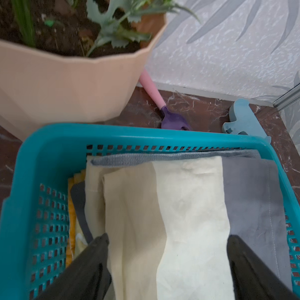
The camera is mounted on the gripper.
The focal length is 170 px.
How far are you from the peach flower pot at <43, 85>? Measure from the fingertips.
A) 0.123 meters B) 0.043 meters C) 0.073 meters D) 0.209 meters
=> A) 0.123 meters
